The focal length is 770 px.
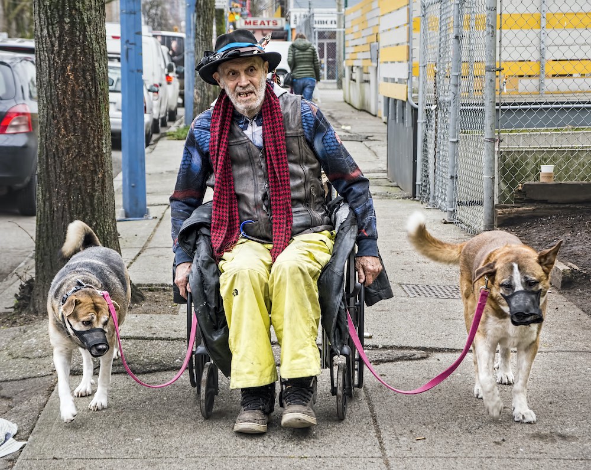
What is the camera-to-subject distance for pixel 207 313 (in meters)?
3.46

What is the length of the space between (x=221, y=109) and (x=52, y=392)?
168cm

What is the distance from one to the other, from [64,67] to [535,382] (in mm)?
3418

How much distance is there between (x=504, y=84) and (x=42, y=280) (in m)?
6.03

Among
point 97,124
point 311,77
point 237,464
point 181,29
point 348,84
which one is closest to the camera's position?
point 237,464

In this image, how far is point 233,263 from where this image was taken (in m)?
3.48

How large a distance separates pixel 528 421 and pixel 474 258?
94cm

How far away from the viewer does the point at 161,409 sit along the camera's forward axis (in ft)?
12.2

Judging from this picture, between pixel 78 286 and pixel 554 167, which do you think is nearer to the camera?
pixel 78 286

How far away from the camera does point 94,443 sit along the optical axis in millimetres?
3357

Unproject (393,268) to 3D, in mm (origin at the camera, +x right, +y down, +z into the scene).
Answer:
(803, 279, 6348)

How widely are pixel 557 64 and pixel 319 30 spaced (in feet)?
106

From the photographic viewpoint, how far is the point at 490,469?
10.1 feet

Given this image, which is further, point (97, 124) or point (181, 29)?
point (181, 29)

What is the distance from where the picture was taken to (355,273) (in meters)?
3.71

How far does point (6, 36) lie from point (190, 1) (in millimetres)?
6652

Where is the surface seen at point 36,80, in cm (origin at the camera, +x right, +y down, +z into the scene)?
(-168, -100, 502)

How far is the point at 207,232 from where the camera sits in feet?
12.1

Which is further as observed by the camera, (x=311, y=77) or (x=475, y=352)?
(x=311, y=77)

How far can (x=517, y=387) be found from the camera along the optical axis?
3568 mm

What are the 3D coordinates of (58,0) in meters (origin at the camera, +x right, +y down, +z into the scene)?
(-1.50, -1.49, 4.90)

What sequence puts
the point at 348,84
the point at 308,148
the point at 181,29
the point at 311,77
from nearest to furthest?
the point at 308,148 → the point at 311,77 → the point at 348,84 → the point at 181,29

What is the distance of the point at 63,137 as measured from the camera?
16.3 ft
